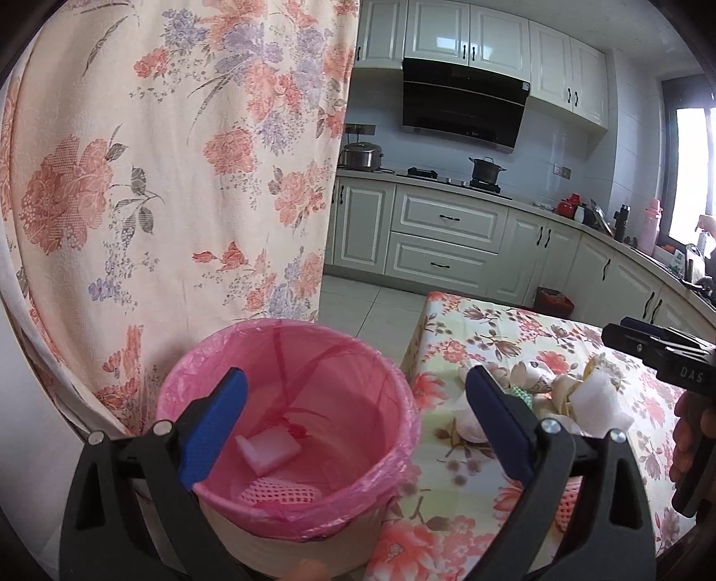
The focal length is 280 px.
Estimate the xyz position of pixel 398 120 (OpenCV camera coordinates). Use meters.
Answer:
(0.346, -1.419, 1.914)

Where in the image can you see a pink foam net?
[282, 492]

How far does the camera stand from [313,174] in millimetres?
573

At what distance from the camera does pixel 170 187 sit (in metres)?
0.248

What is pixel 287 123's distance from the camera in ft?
1.407

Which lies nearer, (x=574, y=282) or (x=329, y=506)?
(x=329, y=506)

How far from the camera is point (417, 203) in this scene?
1.670 m

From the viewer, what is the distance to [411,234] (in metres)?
1.769

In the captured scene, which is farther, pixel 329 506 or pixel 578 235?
pixel 578 235

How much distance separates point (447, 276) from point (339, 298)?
746 millimetres

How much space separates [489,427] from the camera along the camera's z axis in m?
0.085

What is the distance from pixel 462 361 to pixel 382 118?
2.195 m

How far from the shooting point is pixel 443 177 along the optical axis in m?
1.865

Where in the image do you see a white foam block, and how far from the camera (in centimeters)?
[269,449], 31.6 centimeters

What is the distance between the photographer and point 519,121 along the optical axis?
1466mm

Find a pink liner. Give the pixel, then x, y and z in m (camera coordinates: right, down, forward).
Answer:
(394,402), at (0.036, 0.102, 0.245)

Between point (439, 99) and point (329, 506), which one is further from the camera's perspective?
point (439, 99)

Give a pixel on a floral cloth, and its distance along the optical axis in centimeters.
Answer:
(157,179), 22.5 centimeters

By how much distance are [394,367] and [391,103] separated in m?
2.303

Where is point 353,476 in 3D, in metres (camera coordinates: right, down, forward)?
(-0.004, 0.230, 0.294)

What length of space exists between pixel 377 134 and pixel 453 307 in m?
1.997
